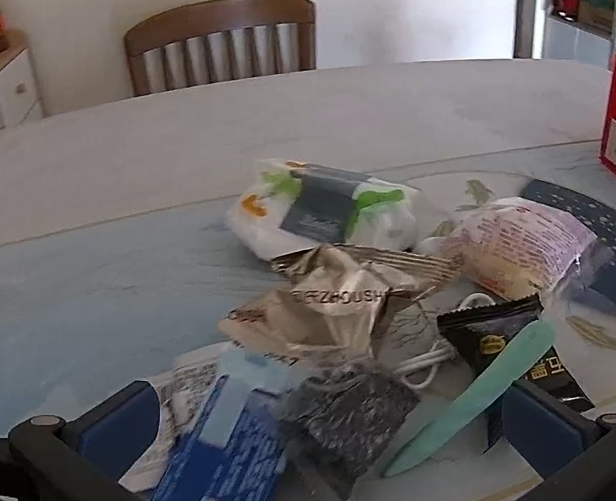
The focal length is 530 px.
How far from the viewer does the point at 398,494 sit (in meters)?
0.204

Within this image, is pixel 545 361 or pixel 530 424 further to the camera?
pixel 545 361

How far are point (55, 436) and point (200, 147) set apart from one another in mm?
438

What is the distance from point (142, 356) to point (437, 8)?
1.295m

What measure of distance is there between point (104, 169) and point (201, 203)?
13.7 centimetres

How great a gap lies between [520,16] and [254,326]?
132.52 inches

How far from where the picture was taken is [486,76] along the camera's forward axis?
64.1 cm

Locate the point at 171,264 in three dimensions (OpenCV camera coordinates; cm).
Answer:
(-9.1, 0.9, 35.0)

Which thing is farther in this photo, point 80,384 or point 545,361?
point 80,384

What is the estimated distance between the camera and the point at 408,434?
228 mm

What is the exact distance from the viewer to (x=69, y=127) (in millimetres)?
588

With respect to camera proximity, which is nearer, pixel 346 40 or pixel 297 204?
pixel 297 204

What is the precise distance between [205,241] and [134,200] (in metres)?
0.101

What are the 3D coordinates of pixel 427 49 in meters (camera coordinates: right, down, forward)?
(0.317, -0.543, 1.344)

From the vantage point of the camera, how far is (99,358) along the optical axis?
28.1 cm

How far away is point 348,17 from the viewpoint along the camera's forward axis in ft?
4.121

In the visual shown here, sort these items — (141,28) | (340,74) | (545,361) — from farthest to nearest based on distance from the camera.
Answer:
(141,28)
(340,74)
(545,361)

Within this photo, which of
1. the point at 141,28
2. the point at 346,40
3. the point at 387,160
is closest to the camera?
the point at 387,160

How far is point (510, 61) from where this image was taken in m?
0.701

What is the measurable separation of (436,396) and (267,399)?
8.5 centimetres

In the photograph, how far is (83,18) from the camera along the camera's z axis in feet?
3.608

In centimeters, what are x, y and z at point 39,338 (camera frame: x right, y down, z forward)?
(-16.5, 5.3, 29.7)

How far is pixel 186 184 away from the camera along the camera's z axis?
0.441 meters
